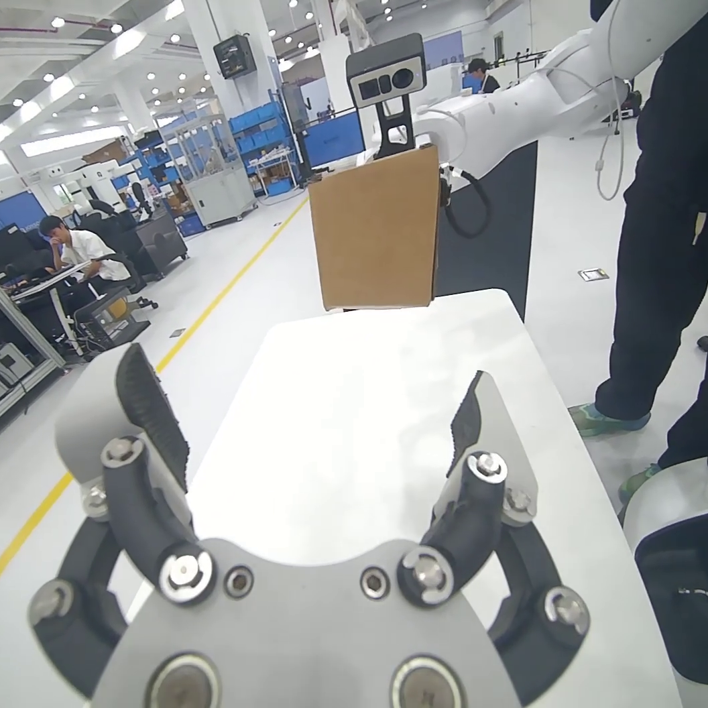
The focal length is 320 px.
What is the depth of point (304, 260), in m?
3.173
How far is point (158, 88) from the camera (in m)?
6.069
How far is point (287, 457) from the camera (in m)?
0.539
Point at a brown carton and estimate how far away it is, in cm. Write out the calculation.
Location: (375, 231)
Endpoints: (372, 161), (384, 307)
Apparent size = √((384 - 372)² + (307 - 161)²) = 146 px
Actual size ≈ 9.0 cm
Distance from the camera = focal length · actual size / apparent size = 320 · 9.0 / 146 = 19.7 cm
